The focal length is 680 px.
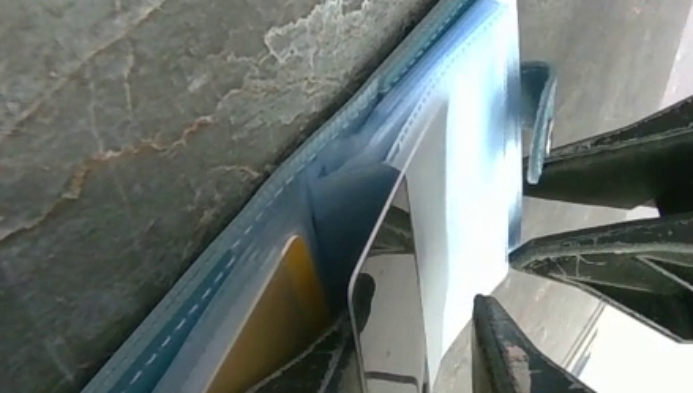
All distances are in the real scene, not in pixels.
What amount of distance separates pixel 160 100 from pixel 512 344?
0.06 metres

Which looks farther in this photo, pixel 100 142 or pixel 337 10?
pixel 337 10

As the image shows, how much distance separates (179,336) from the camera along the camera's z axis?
99 mm

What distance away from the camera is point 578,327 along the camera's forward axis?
20.36 inches

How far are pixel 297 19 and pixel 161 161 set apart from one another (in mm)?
32

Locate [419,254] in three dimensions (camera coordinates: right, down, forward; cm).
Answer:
(1.6, 1.2, 14.3)

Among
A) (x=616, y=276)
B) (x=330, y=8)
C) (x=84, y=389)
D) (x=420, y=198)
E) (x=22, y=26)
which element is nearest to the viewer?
(x=22, y=26)

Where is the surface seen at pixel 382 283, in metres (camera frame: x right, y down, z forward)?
(0.007, 0.017, 0.133)

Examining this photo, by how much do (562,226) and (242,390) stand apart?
250 mm

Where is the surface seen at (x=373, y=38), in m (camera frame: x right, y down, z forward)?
(0.005, -0.029, 0.129)

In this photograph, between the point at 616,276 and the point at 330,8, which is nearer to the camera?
the point at 330,8

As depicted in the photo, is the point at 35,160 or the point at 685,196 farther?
the point at 685,196

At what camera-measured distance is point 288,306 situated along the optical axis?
0.374 ft

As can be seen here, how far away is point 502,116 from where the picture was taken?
16.1 centimetres

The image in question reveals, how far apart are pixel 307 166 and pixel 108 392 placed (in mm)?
46

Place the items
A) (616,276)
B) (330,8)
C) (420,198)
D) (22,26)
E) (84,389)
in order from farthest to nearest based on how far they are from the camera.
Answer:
(616,276), (420,198), (330,8), (84,389), (22,26)

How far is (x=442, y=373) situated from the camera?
0.23 metres

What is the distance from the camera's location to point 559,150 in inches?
8.10

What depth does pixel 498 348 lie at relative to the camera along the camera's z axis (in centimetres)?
10.5

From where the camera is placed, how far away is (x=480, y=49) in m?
0.14

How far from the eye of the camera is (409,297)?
14.5 cm

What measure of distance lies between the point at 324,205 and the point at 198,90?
0.104 ft

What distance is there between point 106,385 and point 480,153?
9.5 centimetres
